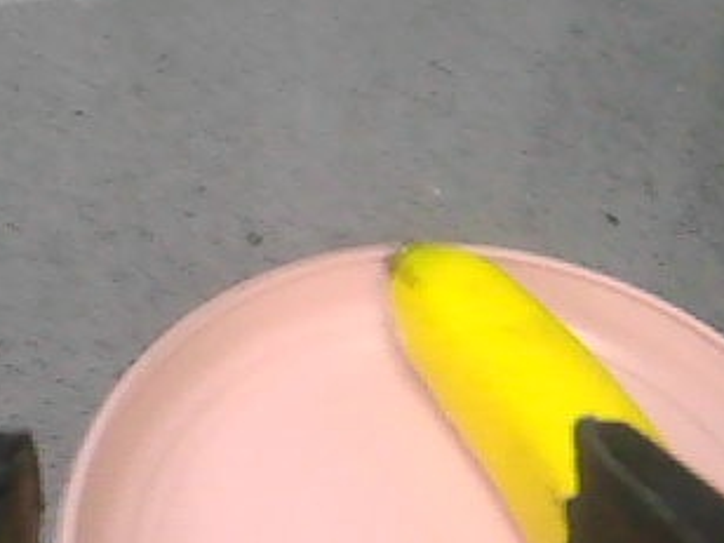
Estimate depth: the banana @ column 499, row 384.
~30.8 cm
depth from camera for point column 55, row 184
~42.6 cm
Would you say point column 525, row 156 or point column 210, row 452 is farther from the camera?
Point column 525, row 156
Give me the depth of point column 584, row 520.
~10.9 cm
From point column 55, row 184, how far is the banana @ column 499, row 384?
~20.1 cm
